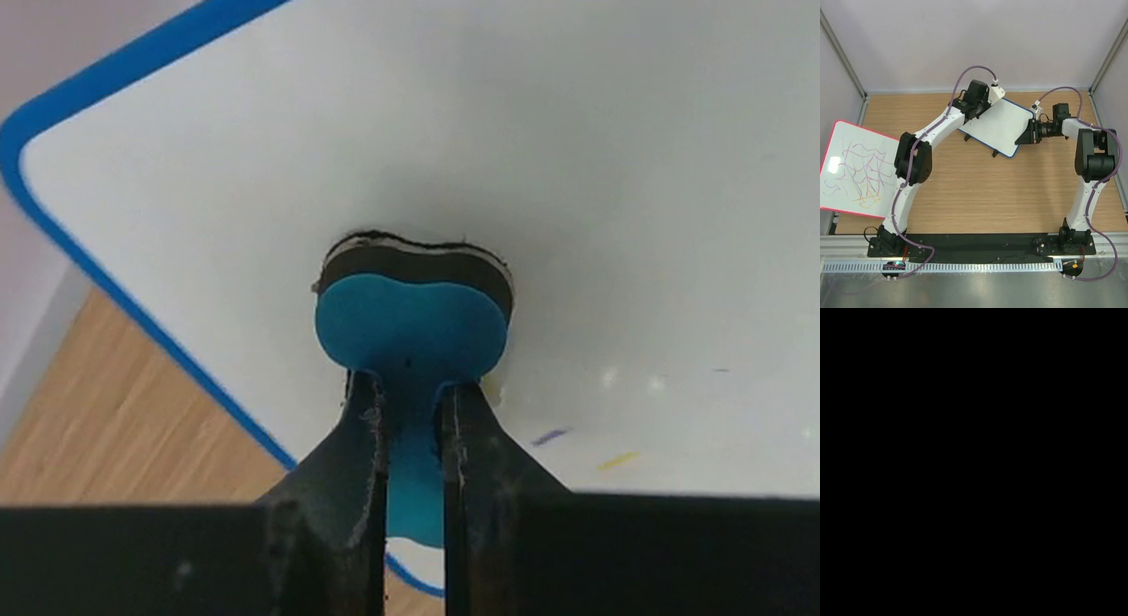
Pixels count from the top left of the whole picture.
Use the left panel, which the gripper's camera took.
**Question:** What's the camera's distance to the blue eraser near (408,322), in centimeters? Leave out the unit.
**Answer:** 12.7

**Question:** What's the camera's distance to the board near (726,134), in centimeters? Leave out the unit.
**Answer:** 12.0

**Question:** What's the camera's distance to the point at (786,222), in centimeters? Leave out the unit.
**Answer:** 12.8

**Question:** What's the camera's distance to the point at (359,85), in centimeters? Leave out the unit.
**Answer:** 12.6

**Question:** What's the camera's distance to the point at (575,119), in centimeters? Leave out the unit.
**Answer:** 12.2

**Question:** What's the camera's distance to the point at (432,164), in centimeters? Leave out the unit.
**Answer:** 13.2

